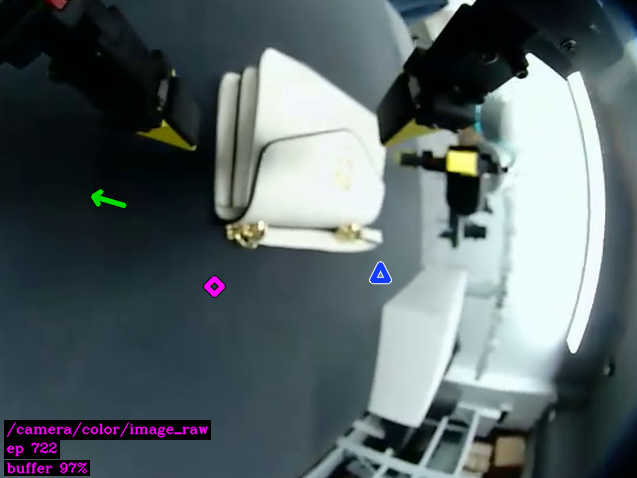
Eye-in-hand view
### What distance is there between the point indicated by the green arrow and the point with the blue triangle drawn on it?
44.3 cm

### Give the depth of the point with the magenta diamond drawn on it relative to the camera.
19.2 cm

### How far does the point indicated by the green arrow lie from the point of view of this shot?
10.9 cm

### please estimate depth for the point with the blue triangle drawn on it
45.7 cm

